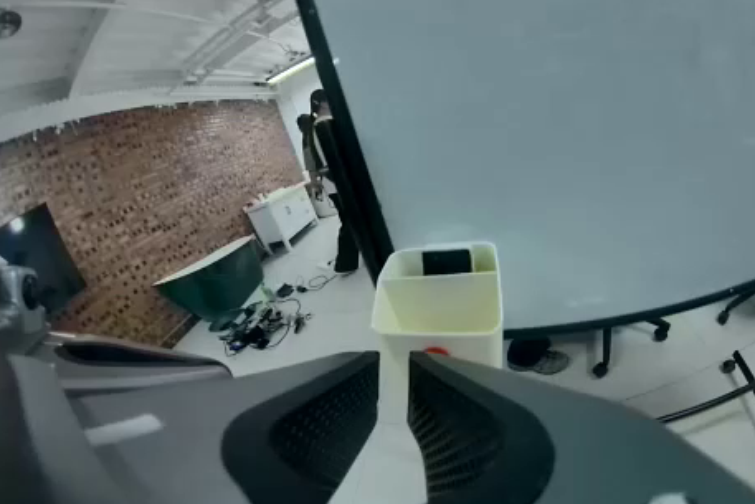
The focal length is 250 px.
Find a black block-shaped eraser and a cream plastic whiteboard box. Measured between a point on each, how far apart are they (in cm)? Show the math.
Black block-shaped eraser: at (448, 258), depth ≈ 26.3 cm
Cream plastic whiteboard box: at (436, 308), depth ≈ 24.4 cm
Offset across the image ≈ 5.1 cm
Depth offset = 26.3 − 24.4 = 1.9 cm
Straight-line distance = √(offset across the image² + depth offset²) = √(5.1² + 1.9²) = 5.4 cm
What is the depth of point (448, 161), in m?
0.228
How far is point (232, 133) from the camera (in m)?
3.055
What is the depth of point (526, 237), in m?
0.237
